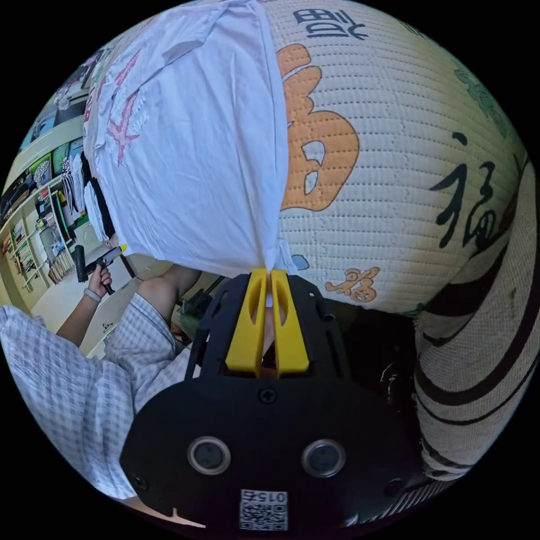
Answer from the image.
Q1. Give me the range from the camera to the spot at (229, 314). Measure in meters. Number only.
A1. 0.080

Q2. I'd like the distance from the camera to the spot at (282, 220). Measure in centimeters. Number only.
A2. 14.6

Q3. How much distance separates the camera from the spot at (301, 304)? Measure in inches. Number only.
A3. 3.4

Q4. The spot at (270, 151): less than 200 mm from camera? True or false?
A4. true

